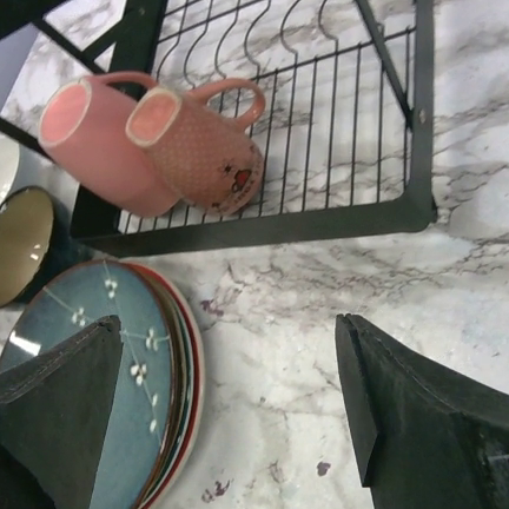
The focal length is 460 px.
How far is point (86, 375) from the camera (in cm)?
11.5
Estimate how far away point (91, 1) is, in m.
0.65
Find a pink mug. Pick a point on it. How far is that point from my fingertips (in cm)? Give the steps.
Where the fingertips would meet: pixel (230, 325), depth ~ 14.9 cm
Pink mug: pixel (202, 150), depth ~ 30.4 cm
Forward = object depth - fingertip depth = 30.4 - 14.9 = 15.5 cm
Right of the fingertips ~ -2.5 cm
Down from the fingertips ~ -9.5 cm
Straight-line distance = sqrt(forward**2 + right**2 + down**2) = sqrt(15.5**2 + (-2.5)**2 + (-9.5)**2) = 18.4 cm
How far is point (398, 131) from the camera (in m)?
0.33
